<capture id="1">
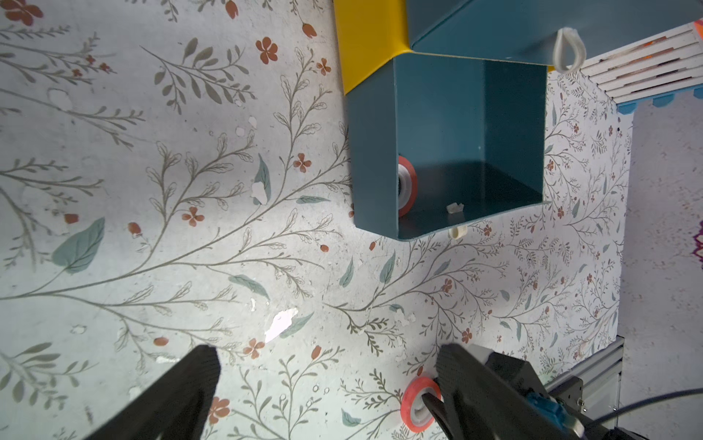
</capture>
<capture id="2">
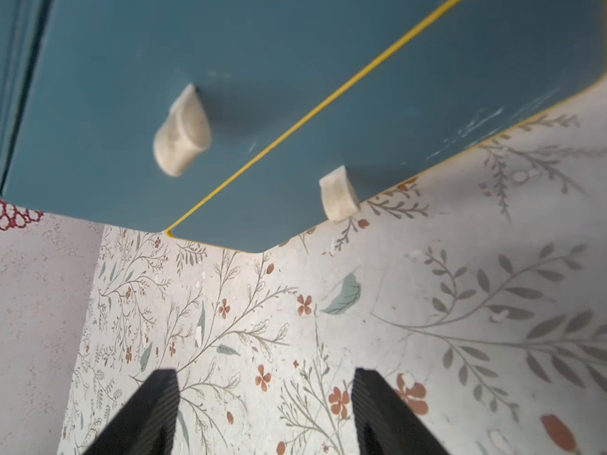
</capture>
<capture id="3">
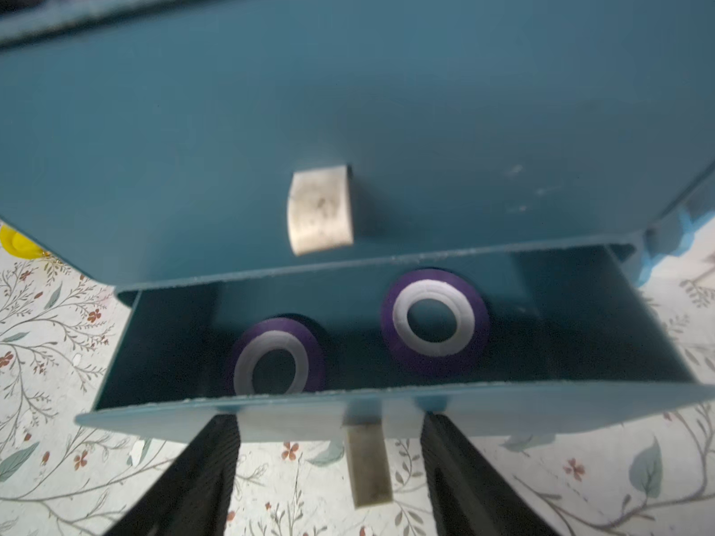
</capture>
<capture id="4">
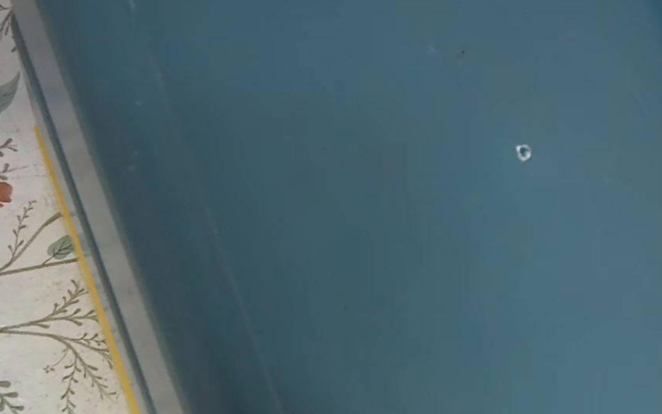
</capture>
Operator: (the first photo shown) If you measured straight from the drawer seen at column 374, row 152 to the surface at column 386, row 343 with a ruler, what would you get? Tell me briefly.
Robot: My estimate is 7in.
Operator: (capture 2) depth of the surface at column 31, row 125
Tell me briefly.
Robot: It's roughly 3in from the lens.
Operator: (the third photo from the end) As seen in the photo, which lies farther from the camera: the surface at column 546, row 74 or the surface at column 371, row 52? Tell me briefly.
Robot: It would be the surface at column 546, row 74.
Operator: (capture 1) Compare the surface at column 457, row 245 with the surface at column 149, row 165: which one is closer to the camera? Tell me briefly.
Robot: It looks like the surface at column 149, row 165 is nearer.
